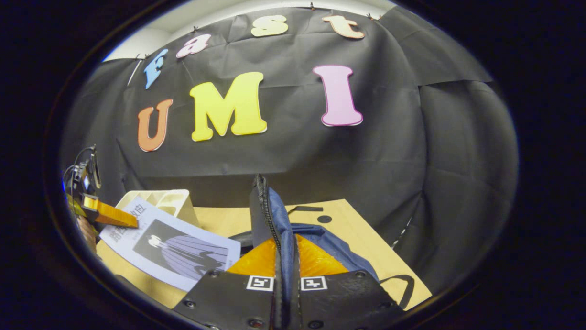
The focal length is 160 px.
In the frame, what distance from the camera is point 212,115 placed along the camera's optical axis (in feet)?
1.85

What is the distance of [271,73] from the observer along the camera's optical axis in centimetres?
54.8

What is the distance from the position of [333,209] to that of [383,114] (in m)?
0.52

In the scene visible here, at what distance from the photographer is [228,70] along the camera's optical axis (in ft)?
1.74

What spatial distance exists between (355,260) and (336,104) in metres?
0.58

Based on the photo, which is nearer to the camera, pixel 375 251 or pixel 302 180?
pixel 375 251

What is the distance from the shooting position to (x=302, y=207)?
64.0 cm

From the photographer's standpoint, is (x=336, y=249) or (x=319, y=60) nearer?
(x=336, y=249)

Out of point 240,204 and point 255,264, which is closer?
point 255,264

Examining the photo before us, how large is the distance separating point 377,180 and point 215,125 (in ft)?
2.51

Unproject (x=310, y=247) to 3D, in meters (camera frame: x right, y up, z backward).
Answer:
(0.015, -0.076, -0.106)

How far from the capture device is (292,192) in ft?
2.12

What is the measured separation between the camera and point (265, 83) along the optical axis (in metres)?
0.56

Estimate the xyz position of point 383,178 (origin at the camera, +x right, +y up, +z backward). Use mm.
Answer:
(408, -64, -598)

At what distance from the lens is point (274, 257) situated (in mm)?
89

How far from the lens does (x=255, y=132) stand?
1.937 ft

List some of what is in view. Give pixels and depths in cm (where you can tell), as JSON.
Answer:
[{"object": "bag strap", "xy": [408, 288]}, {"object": "wooden table", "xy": [360, 236], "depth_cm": 41.2}]

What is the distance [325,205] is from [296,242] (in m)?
0.57
